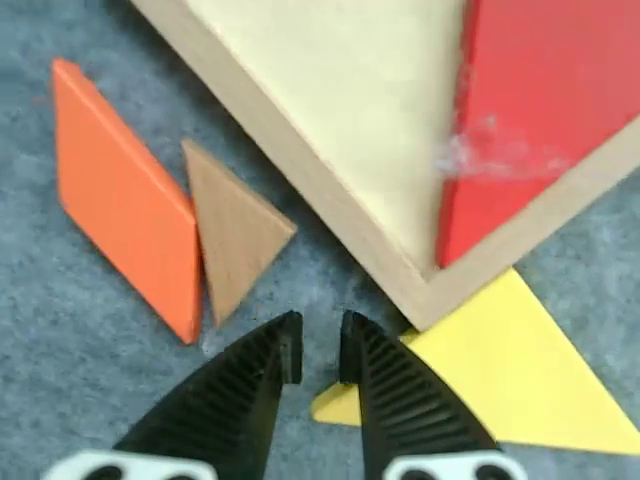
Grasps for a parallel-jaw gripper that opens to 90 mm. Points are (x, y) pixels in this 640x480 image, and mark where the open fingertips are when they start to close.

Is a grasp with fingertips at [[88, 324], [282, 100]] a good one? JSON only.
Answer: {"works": true}

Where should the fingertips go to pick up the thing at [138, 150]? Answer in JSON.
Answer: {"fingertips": [[67, 310], [284, 88]]}

